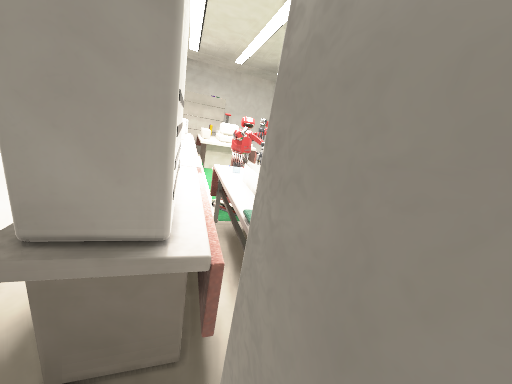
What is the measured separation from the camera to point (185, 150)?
10.813 feet

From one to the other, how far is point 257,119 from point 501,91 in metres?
9.218

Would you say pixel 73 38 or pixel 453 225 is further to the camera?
pixel 73 38

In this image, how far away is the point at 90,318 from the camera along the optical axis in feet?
3.070

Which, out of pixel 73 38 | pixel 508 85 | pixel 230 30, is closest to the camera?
pixel 508 85

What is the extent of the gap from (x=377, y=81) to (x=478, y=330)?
136 mm

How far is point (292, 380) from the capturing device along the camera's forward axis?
199mm

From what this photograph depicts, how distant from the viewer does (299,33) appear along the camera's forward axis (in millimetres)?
236

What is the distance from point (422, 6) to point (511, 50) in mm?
56

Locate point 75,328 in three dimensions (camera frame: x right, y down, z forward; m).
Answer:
(-0.816, 0.617, 0.930)

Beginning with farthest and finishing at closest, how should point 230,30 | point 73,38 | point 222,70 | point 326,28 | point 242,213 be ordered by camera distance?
point 222,70, point 230,30, point 242,213, point 73,38, point 326,28

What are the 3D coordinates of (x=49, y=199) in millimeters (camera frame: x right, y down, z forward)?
(-698, 25, 696)

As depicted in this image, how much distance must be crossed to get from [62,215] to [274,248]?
843 millimetres

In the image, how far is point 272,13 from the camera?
3613 mm

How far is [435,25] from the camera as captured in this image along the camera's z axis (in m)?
0.103

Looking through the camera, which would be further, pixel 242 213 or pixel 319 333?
pixel 242 213

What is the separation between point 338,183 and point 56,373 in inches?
61.53

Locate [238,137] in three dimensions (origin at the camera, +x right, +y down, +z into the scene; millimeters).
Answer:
(-240, -747, 2822)

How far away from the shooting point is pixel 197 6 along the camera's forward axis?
373.9 cm

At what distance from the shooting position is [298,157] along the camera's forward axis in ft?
0.718

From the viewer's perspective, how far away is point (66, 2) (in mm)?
559

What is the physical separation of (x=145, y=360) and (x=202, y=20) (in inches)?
220.15

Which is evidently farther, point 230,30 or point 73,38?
point 230,30
